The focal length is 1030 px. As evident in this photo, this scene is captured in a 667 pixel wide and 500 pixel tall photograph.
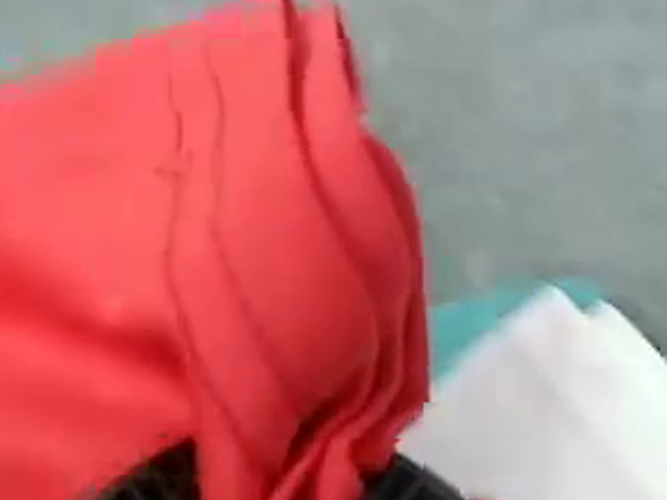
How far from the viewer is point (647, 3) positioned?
1.107ft

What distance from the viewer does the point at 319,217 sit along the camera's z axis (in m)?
0.125

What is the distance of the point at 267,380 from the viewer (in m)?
0.123

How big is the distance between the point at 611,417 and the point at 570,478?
0.019 metres

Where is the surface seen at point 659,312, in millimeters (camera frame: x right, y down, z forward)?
(90, 17, 286)

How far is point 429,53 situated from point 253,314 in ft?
0.769

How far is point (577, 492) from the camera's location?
0.811ft

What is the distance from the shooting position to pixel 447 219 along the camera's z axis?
12.20 inches

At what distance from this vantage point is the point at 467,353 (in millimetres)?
265

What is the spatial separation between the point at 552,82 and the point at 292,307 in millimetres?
225

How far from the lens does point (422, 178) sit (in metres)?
0.319

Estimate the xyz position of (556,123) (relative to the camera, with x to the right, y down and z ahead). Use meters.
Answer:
(0.069, -0.039, 0.319)

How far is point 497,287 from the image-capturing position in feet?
0.974

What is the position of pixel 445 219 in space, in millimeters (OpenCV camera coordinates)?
(33, -9, 310)

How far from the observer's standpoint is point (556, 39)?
0.336 meters
